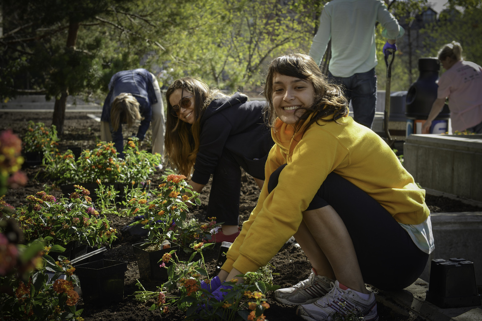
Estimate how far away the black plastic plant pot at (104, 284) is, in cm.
184.9
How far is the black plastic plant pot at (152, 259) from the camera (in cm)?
208.8
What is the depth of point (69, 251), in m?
2.104
